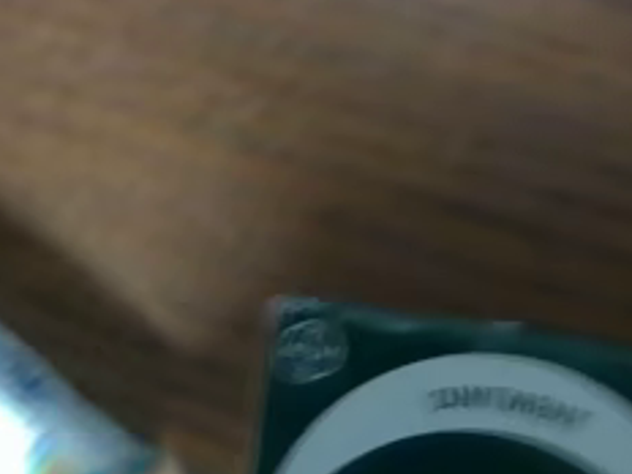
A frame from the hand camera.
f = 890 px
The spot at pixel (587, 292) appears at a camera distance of 13.2 centimetres.
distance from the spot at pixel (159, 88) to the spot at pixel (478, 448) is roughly 7.6 centimetres
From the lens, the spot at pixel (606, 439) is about 10.2 centimetres away.
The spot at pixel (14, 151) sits 14.4 centimetres from the camera.
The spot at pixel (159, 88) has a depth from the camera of 14.3 centimetres.
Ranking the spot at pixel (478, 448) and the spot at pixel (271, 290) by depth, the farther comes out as the spot at pixel (271, 290).
